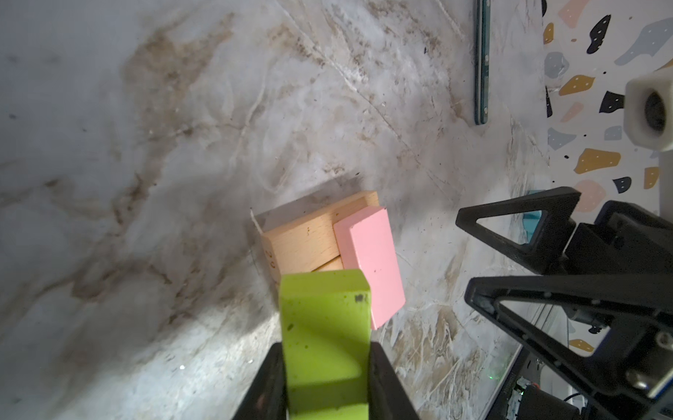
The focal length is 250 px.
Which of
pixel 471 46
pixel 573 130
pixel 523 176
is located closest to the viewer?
pixel 471 46

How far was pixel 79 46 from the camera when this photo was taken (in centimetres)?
8.7

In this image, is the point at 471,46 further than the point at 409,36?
Yes

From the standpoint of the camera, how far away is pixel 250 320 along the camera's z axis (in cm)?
12.5

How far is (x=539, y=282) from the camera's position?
11.8 centimetres

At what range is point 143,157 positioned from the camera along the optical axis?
9.8 centimetres

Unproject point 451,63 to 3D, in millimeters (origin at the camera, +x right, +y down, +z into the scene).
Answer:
(103, -123, 231)

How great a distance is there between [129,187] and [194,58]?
5.8cm

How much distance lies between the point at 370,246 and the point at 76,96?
0.13m

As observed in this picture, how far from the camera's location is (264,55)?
12.7 cm

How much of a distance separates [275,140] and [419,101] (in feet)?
0.43

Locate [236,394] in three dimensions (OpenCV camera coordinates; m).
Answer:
(-0.051, 0.088, 0.122)

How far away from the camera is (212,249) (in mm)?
114

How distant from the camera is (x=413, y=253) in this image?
20.7 centimetres

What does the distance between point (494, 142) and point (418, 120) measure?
14.5cm

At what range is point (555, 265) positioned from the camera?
0.640 ft

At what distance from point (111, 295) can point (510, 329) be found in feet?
0.60

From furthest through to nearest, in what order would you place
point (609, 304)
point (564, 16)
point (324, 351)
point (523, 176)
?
point (564, 16), point (523, 176), point (609, 304), point (324, 351)

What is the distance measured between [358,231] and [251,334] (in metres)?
0.07

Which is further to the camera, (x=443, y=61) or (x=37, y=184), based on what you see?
(x=443, y=61)

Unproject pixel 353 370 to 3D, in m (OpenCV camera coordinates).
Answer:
(0.006, 0.051, 0.083)

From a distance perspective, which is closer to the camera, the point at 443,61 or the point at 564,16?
the point at 443,61

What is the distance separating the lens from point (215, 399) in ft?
0.38
